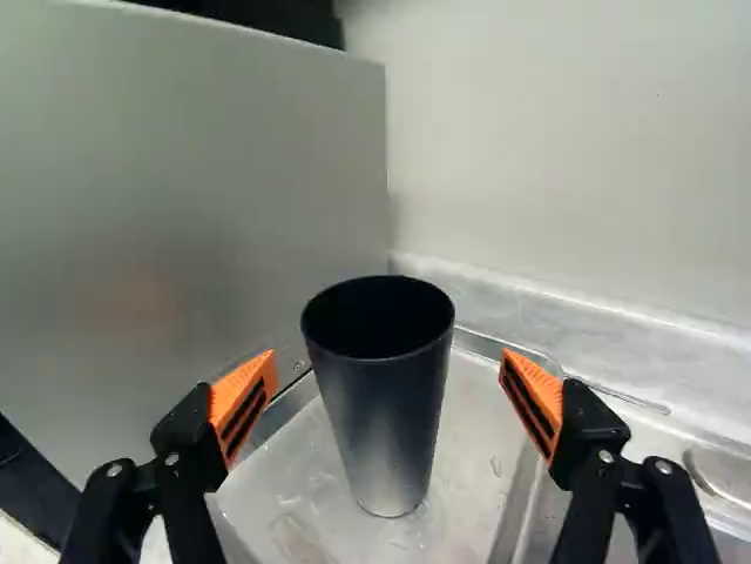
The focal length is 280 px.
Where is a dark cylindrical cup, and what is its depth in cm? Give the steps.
Location: (377, 331)
Opposite edges: (353, 495), (383, 276)
Size in pixels = sqrt((383 - 353)**2 + (495 - 276)**2) = 221 px
Actual size ~ 16.9 cm
Distance = focal length * actual size / size in pixels = 280 * 16.9 / 221 = 21.4 cm
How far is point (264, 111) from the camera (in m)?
0.197
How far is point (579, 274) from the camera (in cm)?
32.8
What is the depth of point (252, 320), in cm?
23.4
